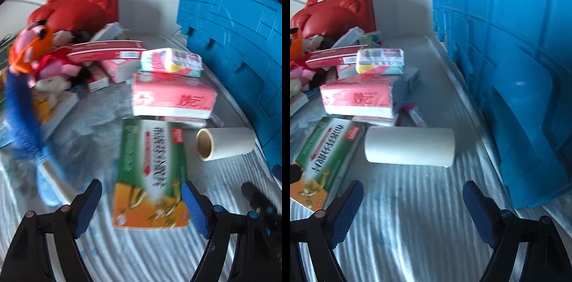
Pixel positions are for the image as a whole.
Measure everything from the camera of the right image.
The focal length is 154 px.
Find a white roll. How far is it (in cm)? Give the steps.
Position in the image: (410, 146)
Endpoints: (364, 142), (455, 148)
Apparent size = √((455 - 364)² + (148 - 142)²) = 91 px
Physical size ≈ 9.8 cm
Depth = focal length × physical size / apparent size = 154 × 9.8 / 91 = 16.6 cm
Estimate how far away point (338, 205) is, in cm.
7.7
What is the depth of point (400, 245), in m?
0.130
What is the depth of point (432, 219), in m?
0.147
